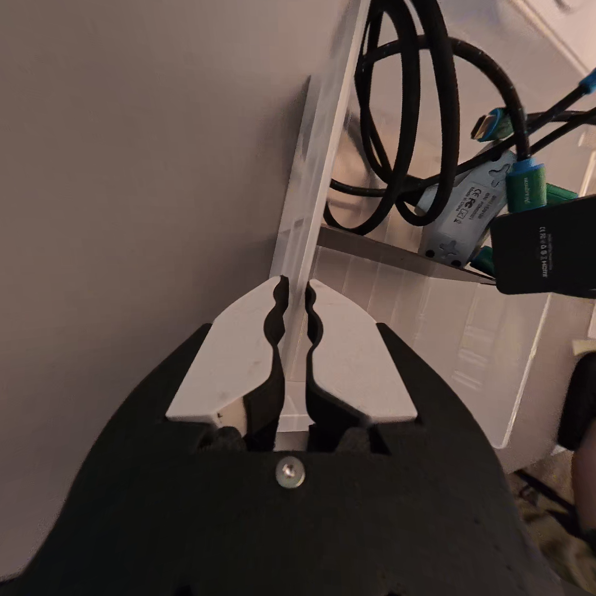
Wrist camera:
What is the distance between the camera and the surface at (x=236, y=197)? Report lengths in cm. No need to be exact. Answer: 20 cm or so.
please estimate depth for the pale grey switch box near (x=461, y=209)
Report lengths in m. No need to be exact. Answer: That's 0.18 m.
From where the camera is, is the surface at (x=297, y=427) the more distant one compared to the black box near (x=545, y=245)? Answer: Yes.
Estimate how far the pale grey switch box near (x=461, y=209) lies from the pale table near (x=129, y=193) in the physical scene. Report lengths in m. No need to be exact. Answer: roughly 0.24 m
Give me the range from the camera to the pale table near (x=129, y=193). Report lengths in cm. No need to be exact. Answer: It's about 17 cm away.
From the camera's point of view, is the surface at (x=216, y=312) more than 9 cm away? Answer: Yes.
